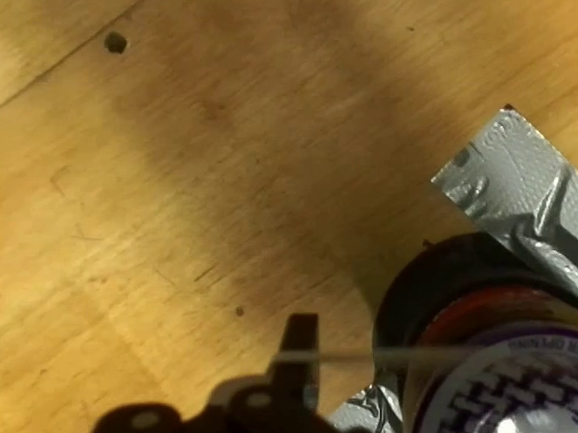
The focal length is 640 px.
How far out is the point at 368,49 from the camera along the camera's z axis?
0.278 metres

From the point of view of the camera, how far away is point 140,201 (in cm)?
30.2

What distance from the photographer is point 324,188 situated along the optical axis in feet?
0.942

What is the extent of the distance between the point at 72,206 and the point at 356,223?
130 mm

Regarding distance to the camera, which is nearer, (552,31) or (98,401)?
(552,31)

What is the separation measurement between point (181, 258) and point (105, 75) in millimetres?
87

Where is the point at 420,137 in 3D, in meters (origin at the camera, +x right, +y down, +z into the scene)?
(0.058, -0.035, 0.278)

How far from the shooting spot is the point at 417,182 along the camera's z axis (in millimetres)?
280

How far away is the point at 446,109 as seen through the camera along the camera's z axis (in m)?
0.275

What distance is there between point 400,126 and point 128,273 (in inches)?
5.57

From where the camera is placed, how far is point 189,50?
0.955 feet

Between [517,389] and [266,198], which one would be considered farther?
[266,198]

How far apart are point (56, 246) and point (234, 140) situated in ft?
0.317

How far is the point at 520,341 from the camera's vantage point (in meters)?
0.159

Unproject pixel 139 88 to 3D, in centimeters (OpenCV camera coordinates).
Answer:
(-6.5, -5.6, 29.7)

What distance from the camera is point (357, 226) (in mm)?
286
